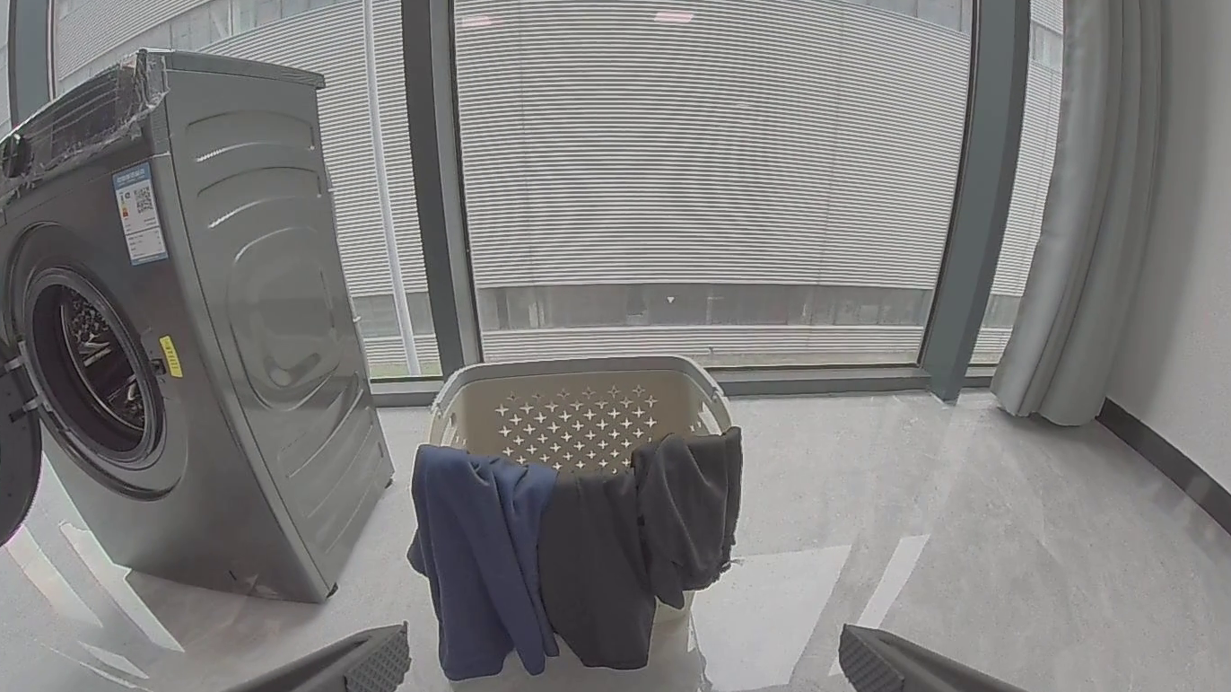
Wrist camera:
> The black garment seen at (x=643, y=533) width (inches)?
8.9 inches.
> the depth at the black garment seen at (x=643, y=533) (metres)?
0.521 metres.
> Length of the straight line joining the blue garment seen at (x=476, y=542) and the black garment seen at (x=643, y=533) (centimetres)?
18.9 centimetres.
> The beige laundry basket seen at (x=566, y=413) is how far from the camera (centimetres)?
76.1 centimetres.
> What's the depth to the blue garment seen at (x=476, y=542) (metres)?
0.496 metres.
